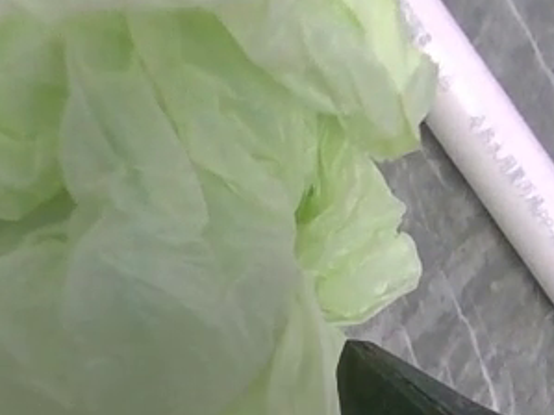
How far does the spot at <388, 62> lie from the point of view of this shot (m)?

0.165

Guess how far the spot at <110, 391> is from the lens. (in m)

0.161

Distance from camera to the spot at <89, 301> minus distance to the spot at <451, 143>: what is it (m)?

-0.129

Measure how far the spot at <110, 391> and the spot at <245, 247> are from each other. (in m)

0.041

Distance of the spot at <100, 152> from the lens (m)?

0.150

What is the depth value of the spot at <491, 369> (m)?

0.293

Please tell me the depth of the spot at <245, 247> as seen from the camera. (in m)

0.158

